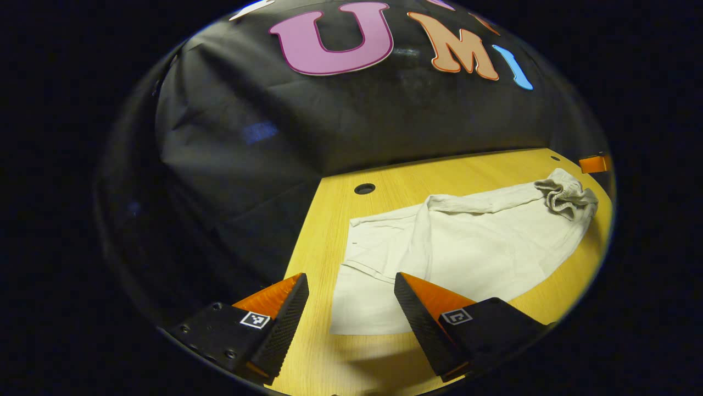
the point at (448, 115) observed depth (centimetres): 40
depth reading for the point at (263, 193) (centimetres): 48
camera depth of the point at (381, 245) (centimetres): 24
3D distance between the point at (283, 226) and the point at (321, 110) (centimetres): 42
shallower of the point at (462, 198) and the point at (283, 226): point at (462, 198)
